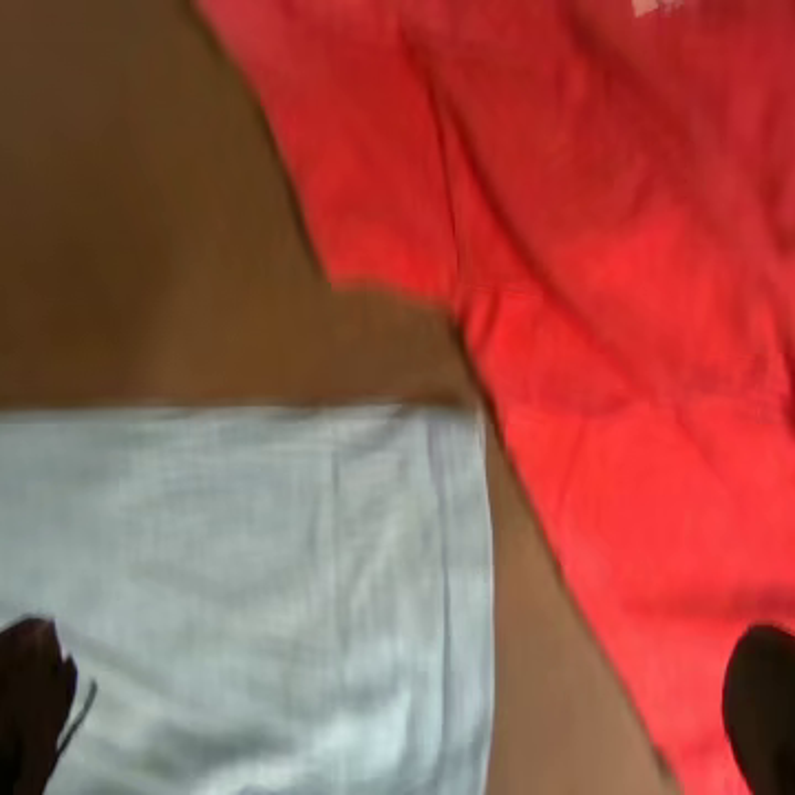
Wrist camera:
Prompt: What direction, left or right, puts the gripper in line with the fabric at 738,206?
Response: right

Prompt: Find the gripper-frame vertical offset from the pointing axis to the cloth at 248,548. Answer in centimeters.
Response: down: 12.5

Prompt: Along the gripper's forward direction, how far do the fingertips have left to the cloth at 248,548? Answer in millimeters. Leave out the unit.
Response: 191

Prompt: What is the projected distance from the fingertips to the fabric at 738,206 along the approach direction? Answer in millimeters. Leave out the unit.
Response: 233

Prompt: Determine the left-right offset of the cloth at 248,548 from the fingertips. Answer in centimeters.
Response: left: 6.7

